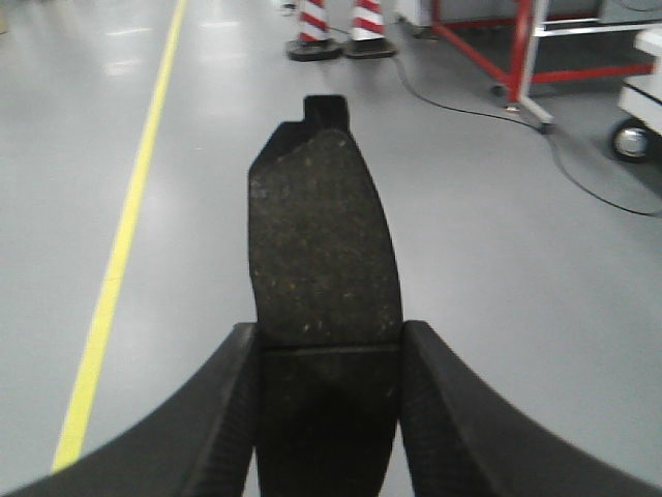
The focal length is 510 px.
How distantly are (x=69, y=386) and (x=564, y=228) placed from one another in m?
1.698

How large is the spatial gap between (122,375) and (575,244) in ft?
5.020

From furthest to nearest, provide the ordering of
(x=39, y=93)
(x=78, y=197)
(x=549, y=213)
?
(x=39, y=93) → (x=78, y=197) → (x=549, y=213)

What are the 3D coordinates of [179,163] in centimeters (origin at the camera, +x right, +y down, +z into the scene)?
(-69.7, -31.9, 235.9)

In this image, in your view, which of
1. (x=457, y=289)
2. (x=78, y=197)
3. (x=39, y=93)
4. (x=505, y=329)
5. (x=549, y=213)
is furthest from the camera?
(x=39, y=93)

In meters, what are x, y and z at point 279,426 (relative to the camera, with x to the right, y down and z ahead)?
(-0.012, 0.046, 0.121)

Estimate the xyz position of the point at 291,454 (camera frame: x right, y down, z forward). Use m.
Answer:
(-0.009, 0.053, 0.123)

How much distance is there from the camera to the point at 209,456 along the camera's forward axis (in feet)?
0.240

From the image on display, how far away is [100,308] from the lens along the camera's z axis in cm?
160.0

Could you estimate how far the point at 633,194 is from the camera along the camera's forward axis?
207.3 centimetres

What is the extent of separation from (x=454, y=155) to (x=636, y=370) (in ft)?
4.173

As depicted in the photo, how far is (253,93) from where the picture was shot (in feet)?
10.048

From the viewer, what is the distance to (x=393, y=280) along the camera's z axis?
120mm

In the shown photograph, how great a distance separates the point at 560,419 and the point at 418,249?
2.400 ft

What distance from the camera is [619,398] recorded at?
1297 mm

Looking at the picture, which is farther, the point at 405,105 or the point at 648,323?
the point at 405,105

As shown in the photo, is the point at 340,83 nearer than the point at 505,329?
No

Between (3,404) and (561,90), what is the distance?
3007mm

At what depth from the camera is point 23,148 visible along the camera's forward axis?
8.279ft

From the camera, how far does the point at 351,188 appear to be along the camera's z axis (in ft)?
0.399

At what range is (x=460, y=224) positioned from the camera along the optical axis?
1.931m

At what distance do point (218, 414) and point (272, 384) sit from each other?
0.037 meters

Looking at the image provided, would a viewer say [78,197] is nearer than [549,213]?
No
